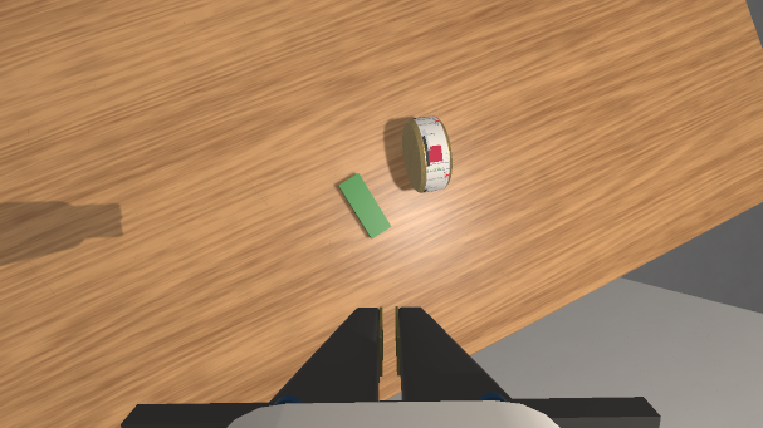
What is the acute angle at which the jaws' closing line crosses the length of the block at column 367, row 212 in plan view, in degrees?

59

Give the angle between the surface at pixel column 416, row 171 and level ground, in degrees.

89

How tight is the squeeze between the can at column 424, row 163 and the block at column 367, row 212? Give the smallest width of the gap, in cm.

4.6

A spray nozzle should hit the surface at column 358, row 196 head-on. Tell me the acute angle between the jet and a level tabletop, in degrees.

90

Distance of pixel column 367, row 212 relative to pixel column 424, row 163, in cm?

9.9

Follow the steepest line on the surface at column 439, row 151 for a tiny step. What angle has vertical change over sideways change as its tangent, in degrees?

1

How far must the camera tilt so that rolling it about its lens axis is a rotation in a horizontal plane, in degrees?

10

